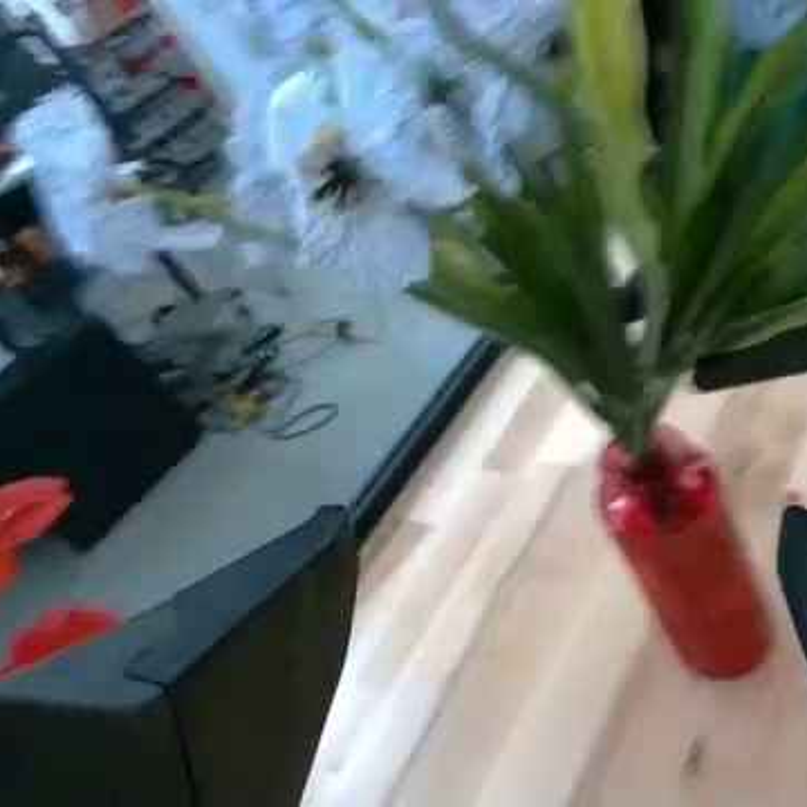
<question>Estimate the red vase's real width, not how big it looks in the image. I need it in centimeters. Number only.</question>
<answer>4.5</answer>
